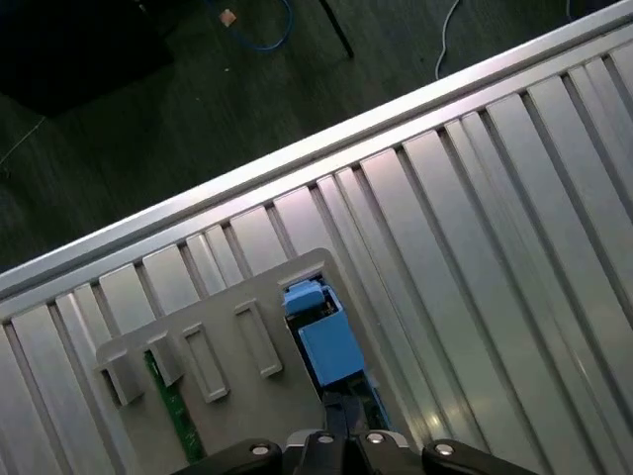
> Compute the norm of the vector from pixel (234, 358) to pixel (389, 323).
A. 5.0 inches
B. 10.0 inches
A
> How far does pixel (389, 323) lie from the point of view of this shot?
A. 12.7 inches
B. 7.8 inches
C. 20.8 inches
A
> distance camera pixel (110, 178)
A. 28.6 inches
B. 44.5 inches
B
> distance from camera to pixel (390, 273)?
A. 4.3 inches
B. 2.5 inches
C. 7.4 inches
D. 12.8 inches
D
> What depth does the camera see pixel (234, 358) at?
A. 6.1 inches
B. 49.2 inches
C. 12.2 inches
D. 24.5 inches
C
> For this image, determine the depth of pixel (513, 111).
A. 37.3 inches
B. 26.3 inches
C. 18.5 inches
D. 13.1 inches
D
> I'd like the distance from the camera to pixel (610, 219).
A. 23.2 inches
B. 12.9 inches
B
